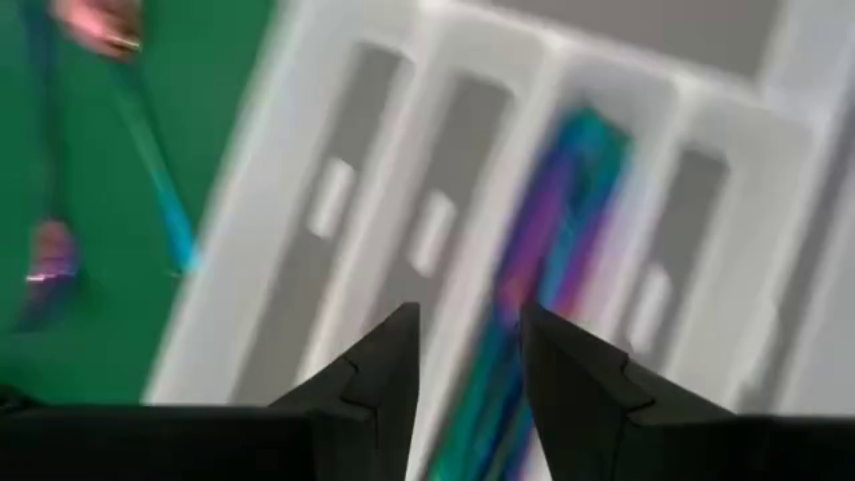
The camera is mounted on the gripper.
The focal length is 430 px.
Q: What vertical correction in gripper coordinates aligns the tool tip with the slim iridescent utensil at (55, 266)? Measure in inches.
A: 1.7 inches down.
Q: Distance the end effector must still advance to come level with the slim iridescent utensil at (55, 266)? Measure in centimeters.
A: 12.9 centimeters.
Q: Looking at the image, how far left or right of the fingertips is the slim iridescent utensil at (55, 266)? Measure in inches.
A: 8.8 inches to the left.
